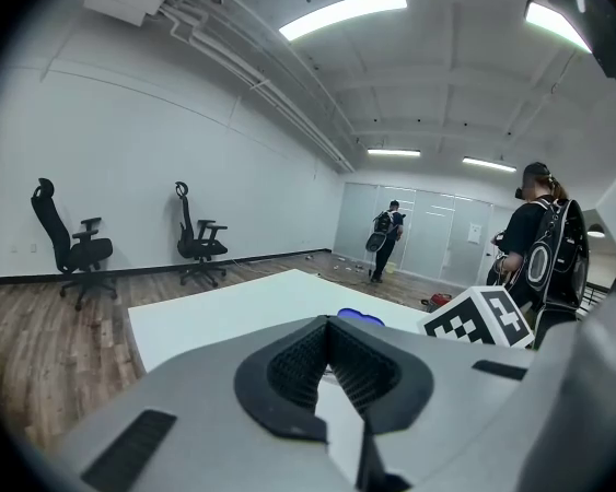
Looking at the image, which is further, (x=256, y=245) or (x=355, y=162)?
(x=355, y=162)

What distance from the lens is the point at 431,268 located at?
3484 millimetres

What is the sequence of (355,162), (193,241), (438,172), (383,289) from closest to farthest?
(193,241) < (383,289) < (438,172) < (355,162)

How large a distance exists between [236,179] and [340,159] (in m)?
2.727

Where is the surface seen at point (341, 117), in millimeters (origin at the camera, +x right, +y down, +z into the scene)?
(743, -3034, 3207)

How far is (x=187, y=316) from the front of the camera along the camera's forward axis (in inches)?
11.46

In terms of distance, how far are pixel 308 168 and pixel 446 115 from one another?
323.6cm

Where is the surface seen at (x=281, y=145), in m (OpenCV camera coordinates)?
(-0.525, -1.876, 2.805)

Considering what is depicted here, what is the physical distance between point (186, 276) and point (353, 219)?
416.9cm

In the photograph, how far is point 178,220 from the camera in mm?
1817

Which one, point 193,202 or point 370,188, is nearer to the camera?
point 193,202

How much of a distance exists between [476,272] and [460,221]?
1355 millimetres

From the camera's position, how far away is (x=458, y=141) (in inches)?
99.06

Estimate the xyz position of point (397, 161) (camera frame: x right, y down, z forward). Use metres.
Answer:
(2.466, -2.369, 3.859)

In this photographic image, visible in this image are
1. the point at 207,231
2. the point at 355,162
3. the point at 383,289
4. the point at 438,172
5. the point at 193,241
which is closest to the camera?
the point at 193,241

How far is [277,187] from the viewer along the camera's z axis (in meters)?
2.997

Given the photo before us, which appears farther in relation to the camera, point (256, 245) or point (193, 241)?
point (256, 245)

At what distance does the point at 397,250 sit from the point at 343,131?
335.6 centimetres

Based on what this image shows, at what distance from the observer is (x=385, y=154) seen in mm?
4037

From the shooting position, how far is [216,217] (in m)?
2.226

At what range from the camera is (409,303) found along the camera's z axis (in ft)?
6.984

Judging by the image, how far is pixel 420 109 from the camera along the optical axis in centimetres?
224.6

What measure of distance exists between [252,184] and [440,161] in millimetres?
4571
